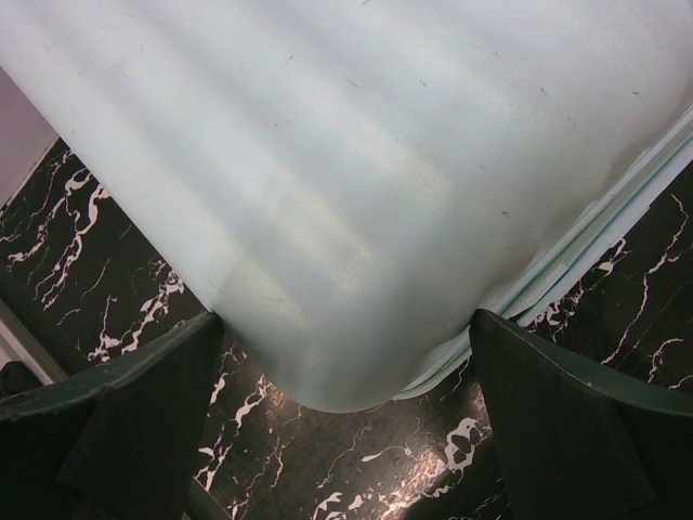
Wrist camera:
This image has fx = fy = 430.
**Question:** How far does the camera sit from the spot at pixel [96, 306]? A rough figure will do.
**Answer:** Approximately 44 centimetres.

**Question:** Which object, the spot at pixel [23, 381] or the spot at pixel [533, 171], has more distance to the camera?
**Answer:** The spot at pixel [23, 381] lies farther out.

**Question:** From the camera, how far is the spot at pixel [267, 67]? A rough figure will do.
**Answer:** Close to 14 centimetres.

